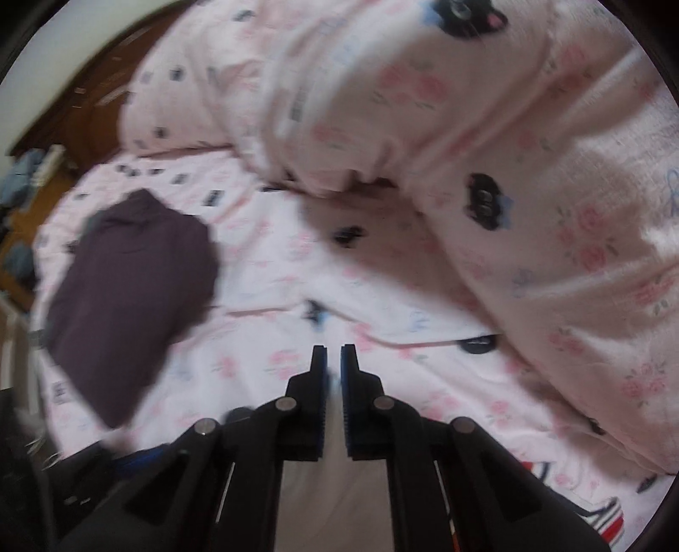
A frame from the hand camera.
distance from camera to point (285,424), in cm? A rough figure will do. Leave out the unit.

7

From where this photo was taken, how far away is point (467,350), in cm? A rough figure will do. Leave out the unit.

16

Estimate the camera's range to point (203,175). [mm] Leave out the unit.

361

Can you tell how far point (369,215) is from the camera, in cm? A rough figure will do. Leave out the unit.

26

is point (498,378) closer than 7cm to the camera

No.

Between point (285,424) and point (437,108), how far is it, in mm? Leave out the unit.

131

